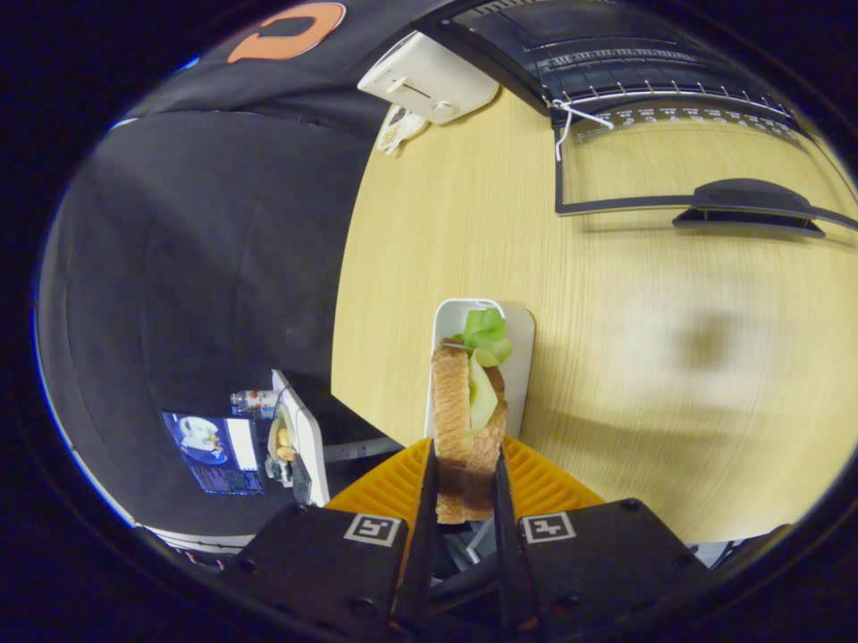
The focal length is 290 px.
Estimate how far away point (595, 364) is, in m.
0.18
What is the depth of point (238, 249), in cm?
64.7
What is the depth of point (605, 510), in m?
0.06
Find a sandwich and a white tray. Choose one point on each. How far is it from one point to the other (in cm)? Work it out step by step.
Sandwich: at (463, 409), depth ~ 12.0 cm
White tray: at (451, 311), depth ~ 22.7 cm
Gap across the image ~ 5.7 cm
Depth gap = 22.7 - 12.0 = 10.7 cm
Straight-line distance = sqrt(gap across the image**2 + depth gap**2) = sqrt(5.7**2 + 10.7**2) = 12.1 cm
